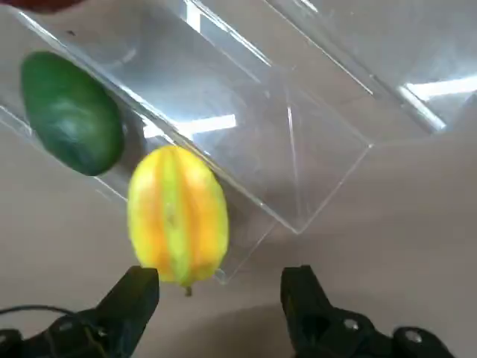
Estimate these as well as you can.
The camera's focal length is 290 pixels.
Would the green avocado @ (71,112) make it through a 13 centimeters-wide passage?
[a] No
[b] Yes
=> b
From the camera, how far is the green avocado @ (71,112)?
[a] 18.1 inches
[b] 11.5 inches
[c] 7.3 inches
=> c
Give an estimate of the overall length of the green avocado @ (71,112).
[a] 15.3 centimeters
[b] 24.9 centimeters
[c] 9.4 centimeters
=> c
